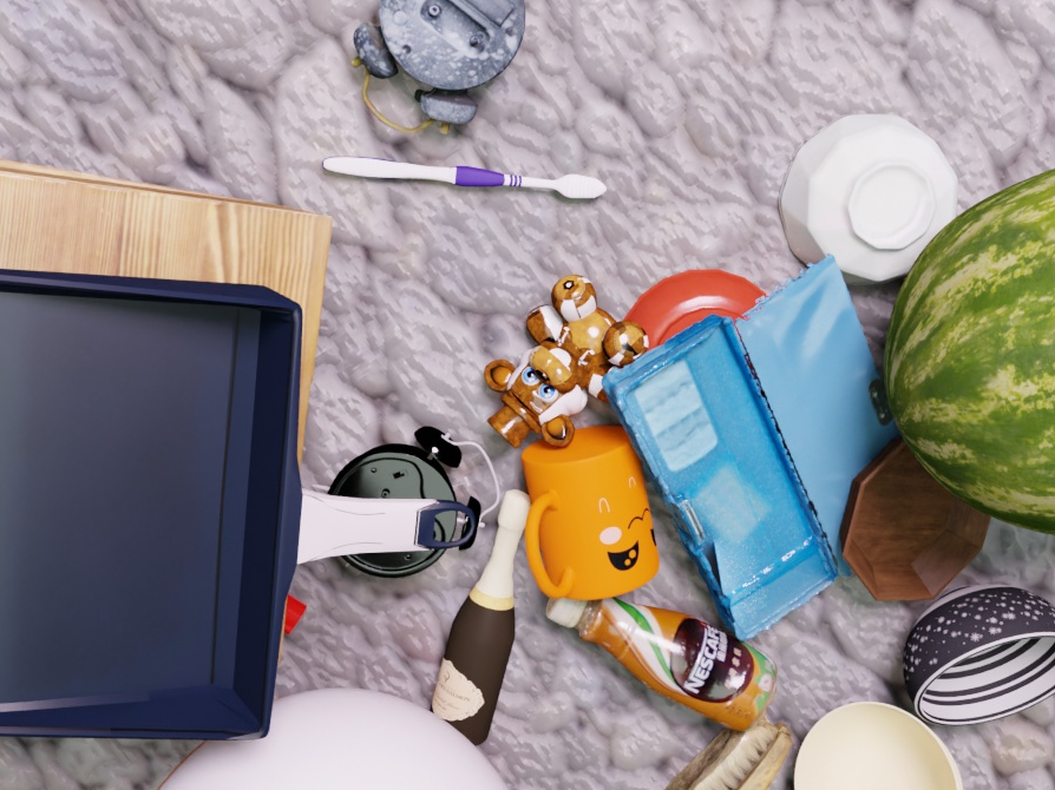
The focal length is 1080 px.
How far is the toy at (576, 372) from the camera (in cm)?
71.9
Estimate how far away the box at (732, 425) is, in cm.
72.6
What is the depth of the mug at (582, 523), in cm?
71.8
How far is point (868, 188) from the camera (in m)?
0.67
